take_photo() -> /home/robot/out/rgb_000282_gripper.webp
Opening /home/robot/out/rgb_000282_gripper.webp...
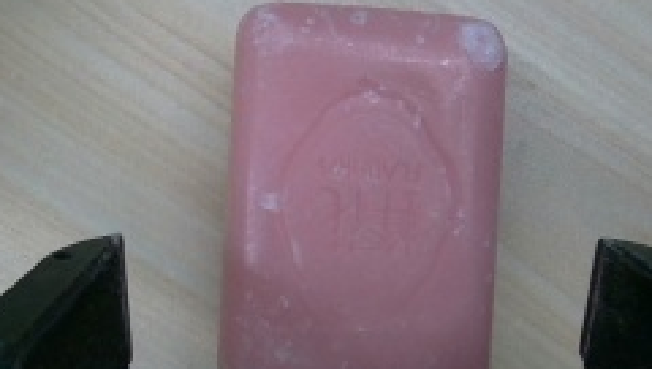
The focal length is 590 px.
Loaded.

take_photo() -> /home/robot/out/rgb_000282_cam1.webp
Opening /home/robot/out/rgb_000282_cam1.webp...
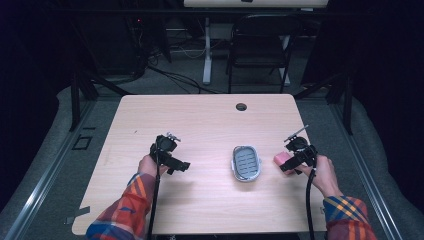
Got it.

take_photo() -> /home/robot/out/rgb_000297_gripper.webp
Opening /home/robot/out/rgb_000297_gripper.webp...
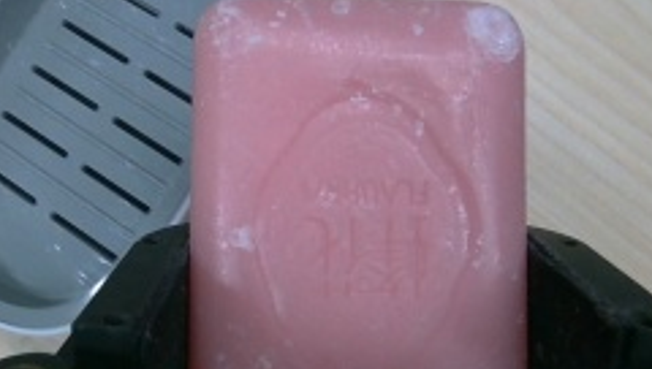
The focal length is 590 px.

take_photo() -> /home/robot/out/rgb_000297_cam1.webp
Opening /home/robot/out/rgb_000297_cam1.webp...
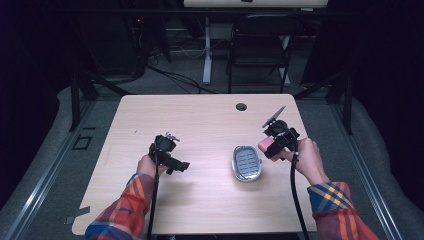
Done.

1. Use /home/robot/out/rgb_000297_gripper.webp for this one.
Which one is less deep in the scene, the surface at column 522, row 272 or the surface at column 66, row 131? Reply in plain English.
It's the surface at column 522, row 272.
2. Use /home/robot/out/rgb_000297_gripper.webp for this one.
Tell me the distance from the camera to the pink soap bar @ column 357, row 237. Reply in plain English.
About 8.3 cm.
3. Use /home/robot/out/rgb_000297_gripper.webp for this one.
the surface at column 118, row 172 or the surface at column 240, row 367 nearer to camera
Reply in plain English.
It looks like the surface at column 240, row 367 is nearer.
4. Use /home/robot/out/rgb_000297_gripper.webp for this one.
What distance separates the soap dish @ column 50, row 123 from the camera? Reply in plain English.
17.9 cm, roughly.
